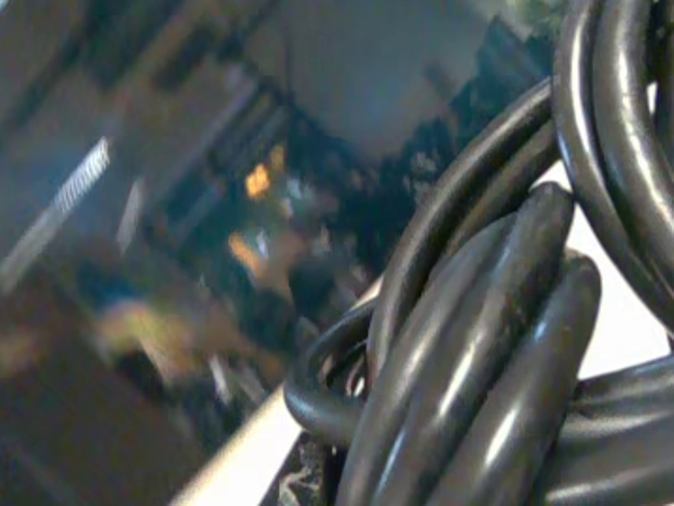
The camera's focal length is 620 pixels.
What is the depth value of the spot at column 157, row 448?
63.3 cm.
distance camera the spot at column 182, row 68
57.7 cm.
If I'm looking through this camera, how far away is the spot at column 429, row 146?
56.1 cm.
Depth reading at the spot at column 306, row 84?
56.6 cm.
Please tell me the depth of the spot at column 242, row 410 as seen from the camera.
61.7 cm.
